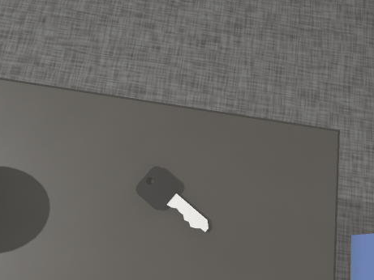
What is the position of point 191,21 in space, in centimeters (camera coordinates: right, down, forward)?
(1.2, -29.9, 102.8)

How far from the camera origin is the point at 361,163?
3.153ft

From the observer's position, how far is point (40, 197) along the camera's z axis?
0.697 ft

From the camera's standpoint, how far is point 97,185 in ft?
0.708

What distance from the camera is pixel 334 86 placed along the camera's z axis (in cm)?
100.7

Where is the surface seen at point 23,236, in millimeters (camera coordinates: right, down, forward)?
(-81, 47, 207)

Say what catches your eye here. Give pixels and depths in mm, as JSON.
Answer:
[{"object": "key", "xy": [168, 197], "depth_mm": 213}]

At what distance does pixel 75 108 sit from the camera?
0.226 m

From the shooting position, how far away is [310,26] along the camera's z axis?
104.5 centimetres

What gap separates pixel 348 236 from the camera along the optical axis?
3.005 ft

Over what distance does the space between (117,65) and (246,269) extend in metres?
0.835

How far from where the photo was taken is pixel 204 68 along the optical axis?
99.7 centimetres
